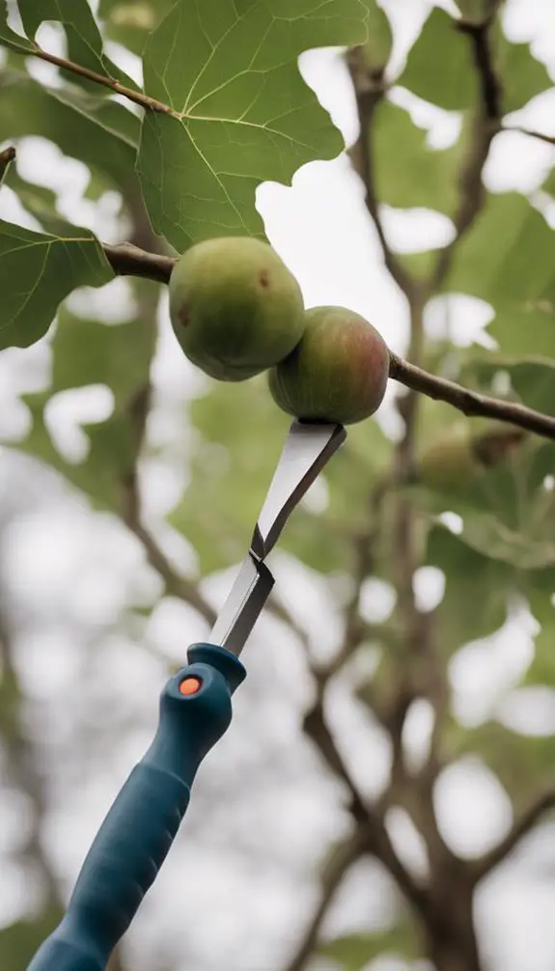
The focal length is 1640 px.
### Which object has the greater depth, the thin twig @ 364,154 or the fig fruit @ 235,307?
I think the thin twig.

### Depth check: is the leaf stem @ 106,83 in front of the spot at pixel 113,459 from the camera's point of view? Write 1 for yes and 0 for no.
1

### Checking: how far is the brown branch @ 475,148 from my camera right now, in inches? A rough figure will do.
The brown branch @ 475,148 sits about 33 in away.

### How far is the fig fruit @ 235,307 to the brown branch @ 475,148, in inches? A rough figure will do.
~14 in

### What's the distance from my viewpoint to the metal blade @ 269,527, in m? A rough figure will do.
I'd say 0.55 m.

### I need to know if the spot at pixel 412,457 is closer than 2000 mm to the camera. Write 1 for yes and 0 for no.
1

